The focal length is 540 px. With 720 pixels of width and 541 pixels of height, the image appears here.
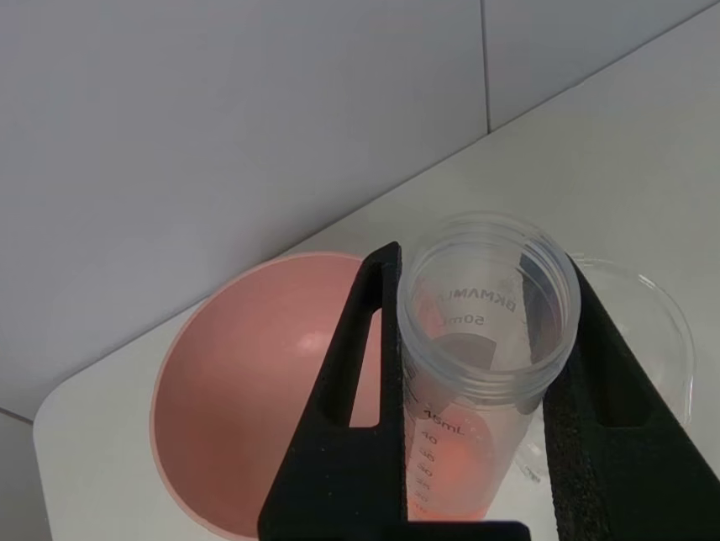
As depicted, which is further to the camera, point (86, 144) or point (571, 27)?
point (571, 27)

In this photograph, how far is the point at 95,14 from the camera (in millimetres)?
250

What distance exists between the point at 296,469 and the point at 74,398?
1.205 ft

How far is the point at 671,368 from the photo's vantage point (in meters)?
0.301

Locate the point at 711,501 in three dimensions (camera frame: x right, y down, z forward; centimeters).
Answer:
(4.3, 2.9, 6.2)

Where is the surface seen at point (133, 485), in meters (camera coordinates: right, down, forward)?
(-0.138, 0.131, 0.345)

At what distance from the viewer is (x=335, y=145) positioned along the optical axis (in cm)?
36.6

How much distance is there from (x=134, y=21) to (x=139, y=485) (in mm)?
261

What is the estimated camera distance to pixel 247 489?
0.289m

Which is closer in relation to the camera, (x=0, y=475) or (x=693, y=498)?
(x=693, y=498)

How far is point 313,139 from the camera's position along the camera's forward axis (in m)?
0.353

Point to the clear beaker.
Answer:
[646,334]

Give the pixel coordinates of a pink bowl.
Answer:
(247,393)

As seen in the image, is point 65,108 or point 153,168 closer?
point 65,108

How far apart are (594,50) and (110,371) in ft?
1.437

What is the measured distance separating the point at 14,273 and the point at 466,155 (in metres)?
0.308

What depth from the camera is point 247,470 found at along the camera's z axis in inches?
11.92

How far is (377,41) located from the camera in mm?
325

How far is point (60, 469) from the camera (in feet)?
1.185
